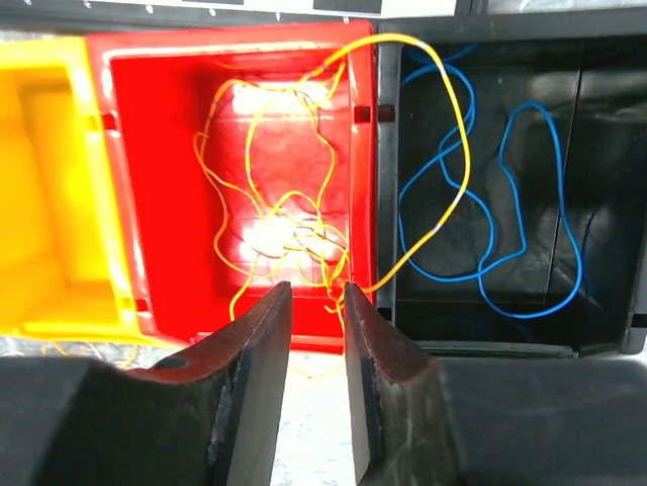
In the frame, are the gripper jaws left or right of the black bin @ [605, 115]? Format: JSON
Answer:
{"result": "left"}
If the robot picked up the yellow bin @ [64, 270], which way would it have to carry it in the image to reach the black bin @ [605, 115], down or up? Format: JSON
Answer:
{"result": "up"}
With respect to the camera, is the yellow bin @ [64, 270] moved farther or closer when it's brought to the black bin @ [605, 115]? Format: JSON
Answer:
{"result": "closer"}
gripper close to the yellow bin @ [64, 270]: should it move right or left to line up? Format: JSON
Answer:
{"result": "left"}
